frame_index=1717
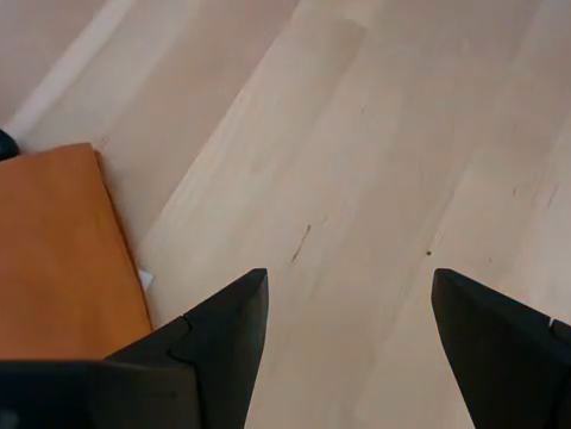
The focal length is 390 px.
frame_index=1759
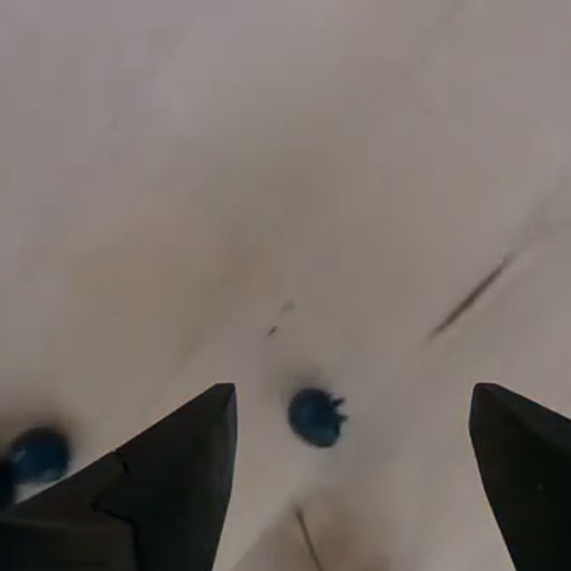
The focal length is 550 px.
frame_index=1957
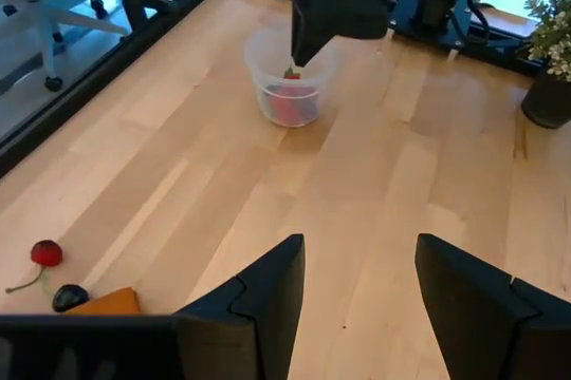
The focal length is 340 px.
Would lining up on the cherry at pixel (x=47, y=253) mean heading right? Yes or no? no
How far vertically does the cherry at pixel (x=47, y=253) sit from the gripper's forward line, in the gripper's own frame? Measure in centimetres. According to the wrist camera, the cherry at pixel (x=47, y=253) sits relative to the claw's center line at 9.9 centimetres down.
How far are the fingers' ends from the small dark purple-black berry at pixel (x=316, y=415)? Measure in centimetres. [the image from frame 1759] The separation between the fingertips and the small dark purple-black berry at pixel (x=316, y=415) measures 5.5 centimetres.
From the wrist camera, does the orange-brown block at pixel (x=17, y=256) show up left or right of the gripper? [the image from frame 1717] Horizontally, the orange-brown block at pixel (x=17, y=256) is offset from the gripper to the left.
